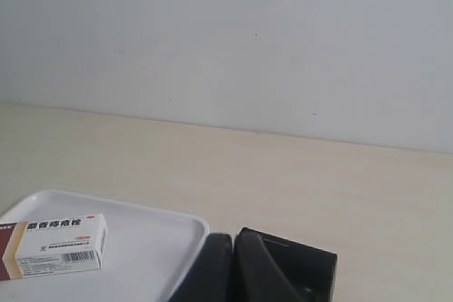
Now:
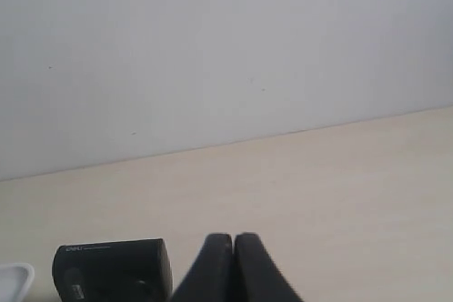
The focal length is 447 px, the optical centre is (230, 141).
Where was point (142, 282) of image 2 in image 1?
[310, 291]
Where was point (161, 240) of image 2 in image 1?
[335, 255]
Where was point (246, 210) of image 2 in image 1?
[419, 238]
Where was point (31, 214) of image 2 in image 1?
[210, 167]
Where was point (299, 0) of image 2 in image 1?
out of view
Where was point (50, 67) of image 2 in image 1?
[258, 36]
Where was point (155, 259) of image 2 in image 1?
[328, 275]
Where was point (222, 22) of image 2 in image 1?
[450, 26]
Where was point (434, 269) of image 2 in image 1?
out of view
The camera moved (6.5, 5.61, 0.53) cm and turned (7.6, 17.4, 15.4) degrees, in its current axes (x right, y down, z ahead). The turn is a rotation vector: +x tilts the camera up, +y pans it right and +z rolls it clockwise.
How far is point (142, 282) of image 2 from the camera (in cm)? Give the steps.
In image 1: (310, 291)
Lens distortion: small
Corrected for the turn = (310, 291) rotated by (-7.6, -17.4, -15.4) degrees = (222, 346)
Parallax in x = 222 - 142 = 80 px
Pixels from centre = 222 - 230 = -8 px
Depth = (focal length × move right - pixels from centre × move ahead) / parallax = (447 × 6.5 - (-8) × 0.53) / 80 = (2905.5 - (-4.24)) / 80 = 2909.74 / 80 = 36.4 cm
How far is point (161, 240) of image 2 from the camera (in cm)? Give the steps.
In image 1: (335, 255)
Lens distortion: small
Corrected for the turn = (335, 255) rotated by (-7.6, -17.4, -15.4) degrees = (235, 301)
Parallax in x = 235 - 161 = 74 px
Pixels from centre = 235 - 230 = 5 px
Depth = (focal length × move right - pixels from centre × move ahead) / parallax = (447 × 6.5 - 5 × 0.53) / 74 = (2905.5 - 2.65) / 74 = 2902.85 / 74 = 39.2 cm
